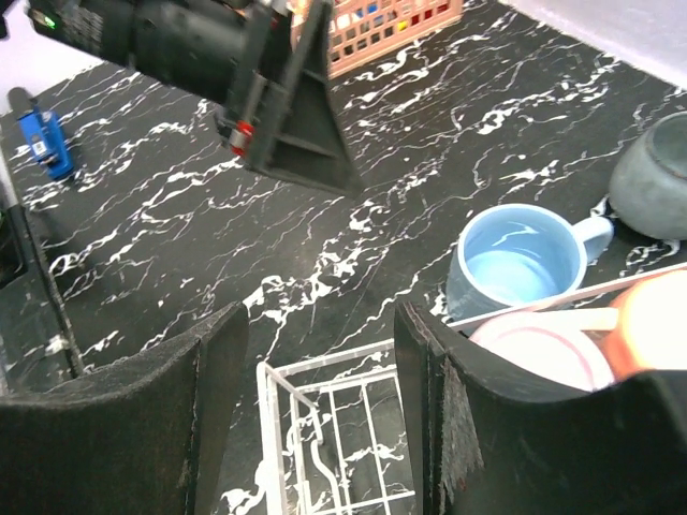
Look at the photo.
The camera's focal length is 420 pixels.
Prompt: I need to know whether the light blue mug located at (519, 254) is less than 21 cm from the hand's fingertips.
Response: Nope.

